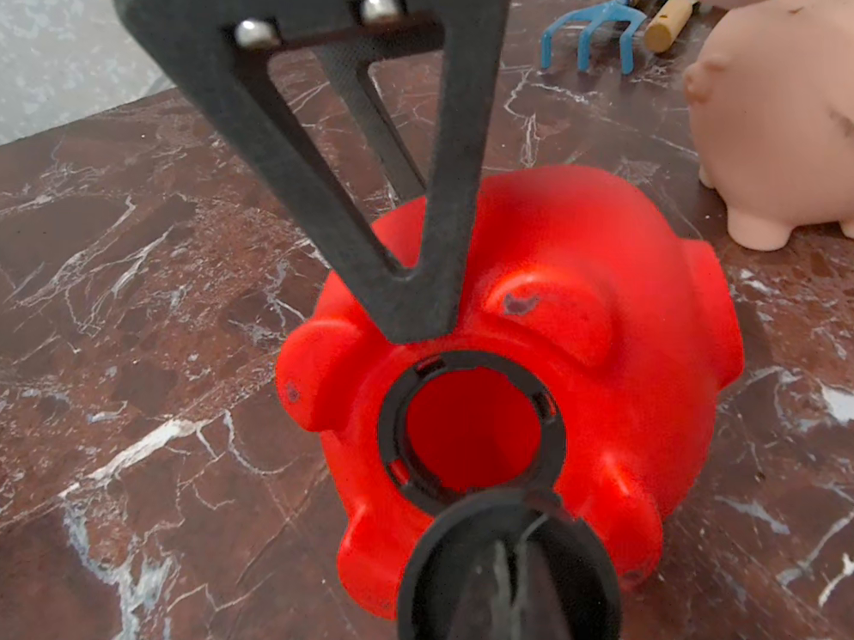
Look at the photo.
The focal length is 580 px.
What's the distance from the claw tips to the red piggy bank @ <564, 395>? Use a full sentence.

The red piggy bank @ <564, 395> is located 40 mm from the end effector's fingertips.

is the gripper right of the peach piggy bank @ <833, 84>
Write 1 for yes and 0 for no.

0

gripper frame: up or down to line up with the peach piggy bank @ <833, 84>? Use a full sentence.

To aim directly at the peach piggy bank @ <833, 84>, the end effector must shift, in its own frame, up.

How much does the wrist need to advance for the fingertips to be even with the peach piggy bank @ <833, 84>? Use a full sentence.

Depth-wise, along the approach, the peach piggy bank @ <833, 84> lies in front of the fingers by 163 mm.

